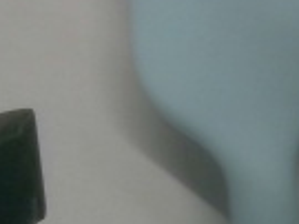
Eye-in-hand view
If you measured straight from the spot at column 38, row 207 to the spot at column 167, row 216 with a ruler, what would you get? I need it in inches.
About 3.3 in.
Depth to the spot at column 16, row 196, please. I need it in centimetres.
8.5 cm, roughly.
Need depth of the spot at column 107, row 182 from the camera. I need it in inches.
I'd say 6.9 in.
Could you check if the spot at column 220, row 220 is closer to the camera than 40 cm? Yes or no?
yes
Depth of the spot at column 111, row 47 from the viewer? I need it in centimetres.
19.8 cm or so.
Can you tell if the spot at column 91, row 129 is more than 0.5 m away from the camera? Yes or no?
no
